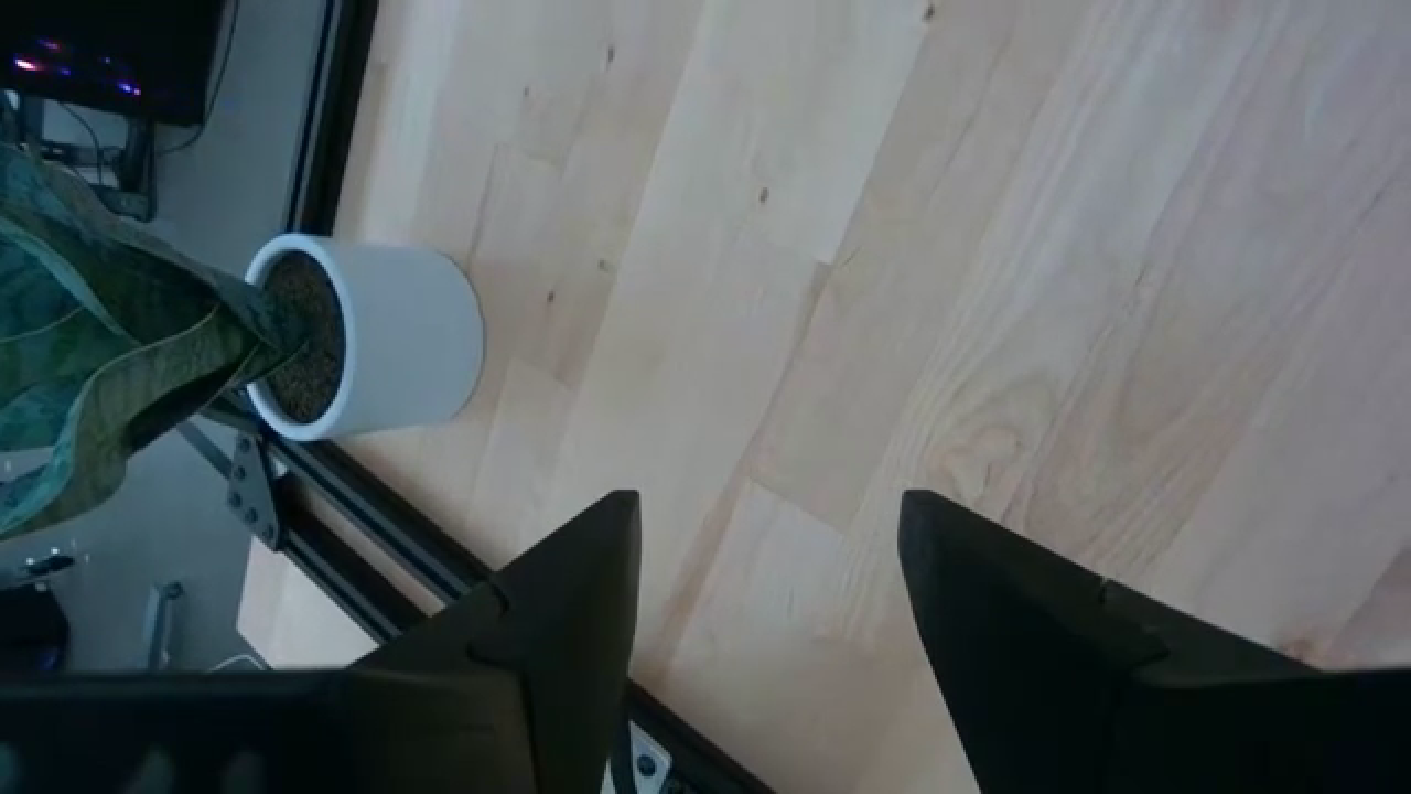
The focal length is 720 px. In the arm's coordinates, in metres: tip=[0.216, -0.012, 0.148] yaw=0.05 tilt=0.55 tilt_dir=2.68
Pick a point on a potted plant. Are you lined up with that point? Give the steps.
Potted plant: at (139, 331)
Where the gripper would land: (961, 419)
Gap right in the image ≈ -0.248 m
Gap up in the image ≈ 0.032 m
Image right, in the arm's axes = (cos(yaw), sin(yaw)) = (cos(0.05), sin(0.05)) = (0.999, 0.050)
Image up, in the arm's axes = (-sin(yaw), cos(yaw)) = (-0.050, 0.999)
Move = gap right * image right + gap up * image up = -0.248 * (0.999, 0.050) + 0.032 * (-0.050, 0.999) = (-0.249, 0.020) m
New position = tip + move = (0.216, -0.012) + (-0.249, 0.020) = (-0.033, 0.008) m
Distance to move = sqrt((-0.249)^2 + 0.020^2) = 0.250 m
Lined up (within 0.02 m)? 0.250 >= 0.02, so no
